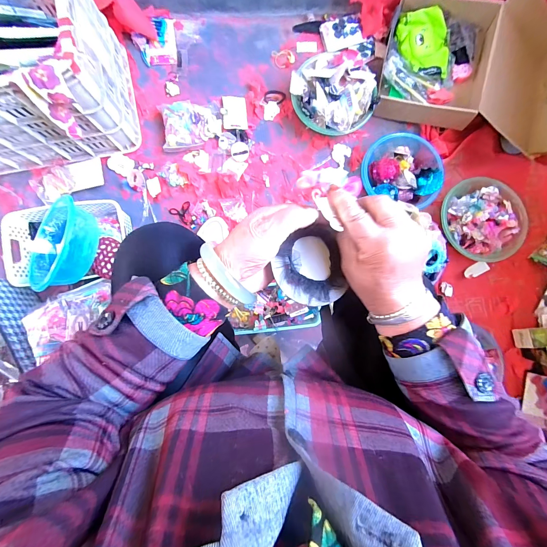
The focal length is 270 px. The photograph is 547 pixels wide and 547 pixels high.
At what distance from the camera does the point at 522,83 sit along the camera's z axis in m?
0.848

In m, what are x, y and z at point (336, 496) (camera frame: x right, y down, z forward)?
(0.033, 0.119, 0.144)

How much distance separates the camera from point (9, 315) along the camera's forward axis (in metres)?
0.615

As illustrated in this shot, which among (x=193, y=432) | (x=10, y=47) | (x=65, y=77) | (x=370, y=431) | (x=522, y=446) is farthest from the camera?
(x=10, y=47)

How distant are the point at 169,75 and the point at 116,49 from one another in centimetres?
14.1

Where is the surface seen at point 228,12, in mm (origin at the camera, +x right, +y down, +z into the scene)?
(-139, -812, 840)

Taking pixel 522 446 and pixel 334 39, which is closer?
pixel 522 446

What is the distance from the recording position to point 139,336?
0.793 ft

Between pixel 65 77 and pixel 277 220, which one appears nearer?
pixel 277 220

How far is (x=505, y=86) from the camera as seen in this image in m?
0.859

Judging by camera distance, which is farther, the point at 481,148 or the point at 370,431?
the point at 481,148

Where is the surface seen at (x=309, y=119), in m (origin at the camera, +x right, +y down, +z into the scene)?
(0.102, -0.439, 0.770)

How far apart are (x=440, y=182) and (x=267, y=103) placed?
1.815 ft

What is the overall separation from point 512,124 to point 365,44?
0.540 m

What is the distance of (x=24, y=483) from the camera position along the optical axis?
0.510 ft

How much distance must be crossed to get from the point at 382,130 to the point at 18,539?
40.39 inches

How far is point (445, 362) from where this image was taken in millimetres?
250

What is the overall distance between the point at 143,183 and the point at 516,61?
46.92 inches

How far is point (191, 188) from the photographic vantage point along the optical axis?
0.786 m

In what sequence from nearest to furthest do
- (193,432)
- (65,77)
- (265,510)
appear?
(265,510) < (193,432) < (65,77)

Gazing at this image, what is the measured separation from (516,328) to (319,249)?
0.852 meters

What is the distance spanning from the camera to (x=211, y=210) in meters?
0.787

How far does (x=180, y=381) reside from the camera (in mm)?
343
